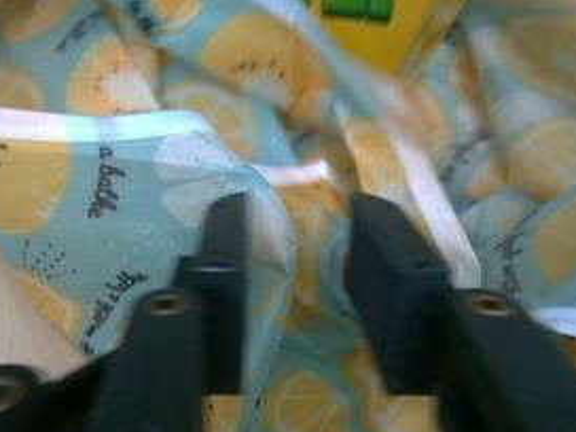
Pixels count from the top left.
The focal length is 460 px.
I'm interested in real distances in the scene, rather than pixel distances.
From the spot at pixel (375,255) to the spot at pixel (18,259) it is 89 millimetres.
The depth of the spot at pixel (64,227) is 110 millimetres.
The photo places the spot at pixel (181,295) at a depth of 70 millimetres.
